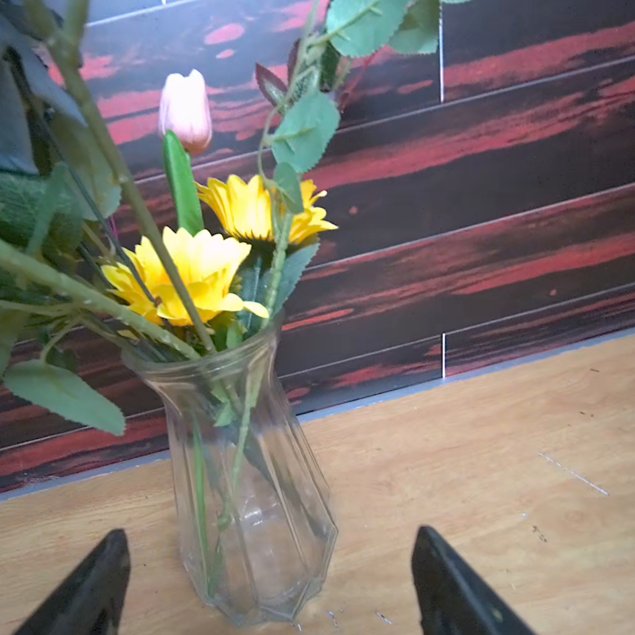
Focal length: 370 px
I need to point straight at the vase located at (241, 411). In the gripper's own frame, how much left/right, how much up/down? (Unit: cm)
left 1.1, down 3.1
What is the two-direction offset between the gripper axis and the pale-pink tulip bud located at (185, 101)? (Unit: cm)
left 4.6, up 10.3
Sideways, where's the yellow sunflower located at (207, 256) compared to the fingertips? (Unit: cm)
left 2.4
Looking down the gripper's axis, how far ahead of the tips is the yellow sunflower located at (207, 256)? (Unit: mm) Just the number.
95
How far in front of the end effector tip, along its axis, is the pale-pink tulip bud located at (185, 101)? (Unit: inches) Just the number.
7.7
